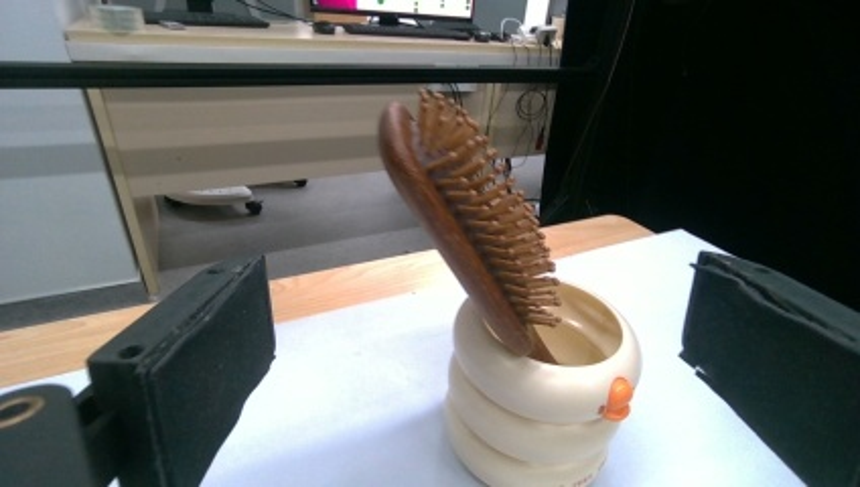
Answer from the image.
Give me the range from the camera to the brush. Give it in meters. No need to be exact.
0.17 m
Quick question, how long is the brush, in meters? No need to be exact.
0.11 m
